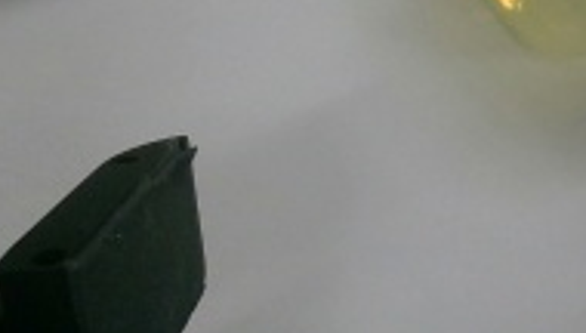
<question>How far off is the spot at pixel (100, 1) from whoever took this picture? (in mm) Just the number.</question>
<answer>194</answer>
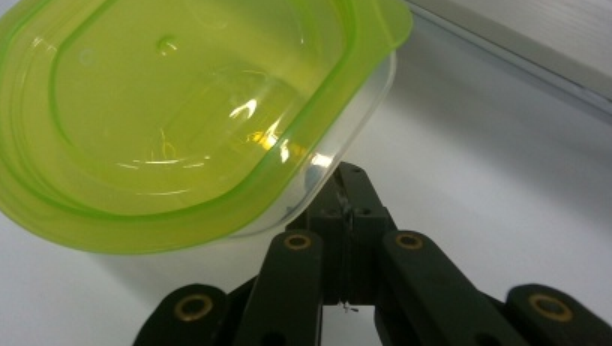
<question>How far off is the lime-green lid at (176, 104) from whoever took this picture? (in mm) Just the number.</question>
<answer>144</answer>
